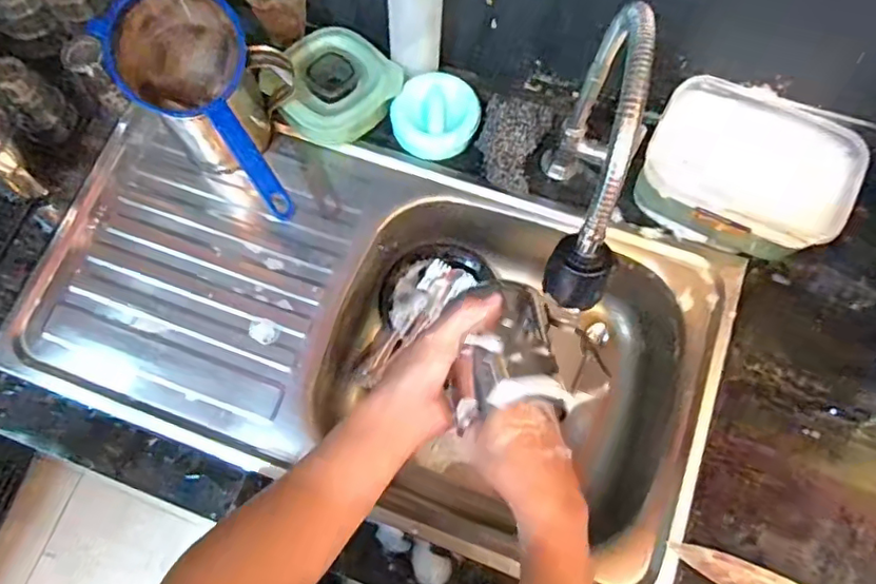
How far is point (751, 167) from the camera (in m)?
0.595
